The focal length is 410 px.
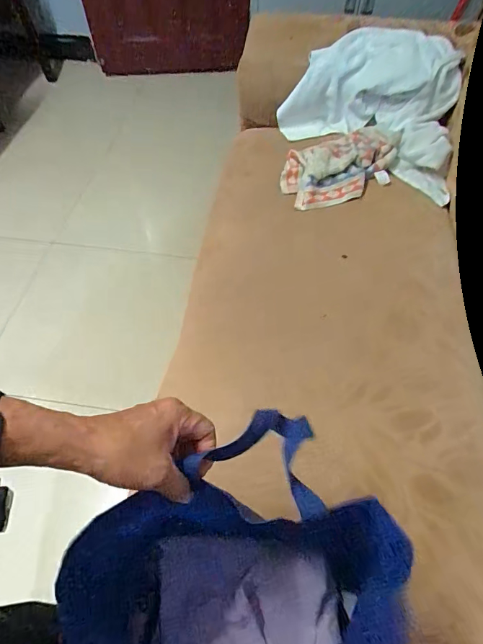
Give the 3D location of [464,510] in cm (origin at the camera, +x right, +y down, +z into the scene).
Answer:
(36.3, 30.6, 66.5)

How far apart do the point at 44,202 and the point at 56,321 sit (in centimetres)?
49.4

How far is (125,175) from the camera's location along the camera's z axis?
1.598 metres

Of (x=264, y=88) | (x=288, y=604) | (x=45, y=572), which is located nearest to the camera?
(x=288, y=604)

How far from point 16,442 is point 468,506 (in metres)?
0.684

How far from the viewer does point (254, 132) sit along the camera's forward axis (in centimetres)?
130.5

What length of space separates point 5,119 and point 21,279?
0.716m

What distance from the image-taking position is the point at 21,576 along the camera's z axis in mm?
856

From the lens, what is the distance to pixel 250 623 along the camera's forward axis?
51.0cm

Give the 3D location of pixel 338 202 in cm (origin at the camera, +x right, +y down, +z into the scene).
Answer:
(25.6, -31.5, 108.3)

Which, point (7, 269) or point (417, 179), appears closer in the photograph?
point (417, 179)

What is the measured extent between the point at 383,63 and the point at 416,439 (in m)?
1.067

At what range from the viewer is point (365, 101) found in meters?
1.185

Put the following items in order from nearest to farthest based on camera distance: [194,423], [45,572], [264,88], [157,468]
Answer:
[157,468]
[194,423]
[45,572]
[264,88]

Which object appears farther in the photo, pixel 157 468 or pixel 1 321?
pixel 1 321

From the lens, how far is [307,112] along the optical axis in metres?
1.255

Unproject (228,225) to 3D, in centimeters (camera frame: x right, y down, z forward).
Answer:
(-3.7, -27.2, 115.0)

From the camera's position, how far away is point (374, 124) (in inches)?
48.03

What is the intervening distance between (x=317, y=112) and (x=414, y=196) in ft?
1.364

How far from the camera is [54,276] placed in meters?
1.653

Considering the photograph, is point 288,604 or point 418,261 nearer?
point 288,604

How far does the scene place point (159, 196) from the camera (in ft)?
5.433

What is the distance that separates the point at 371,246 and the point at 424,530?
626 mm
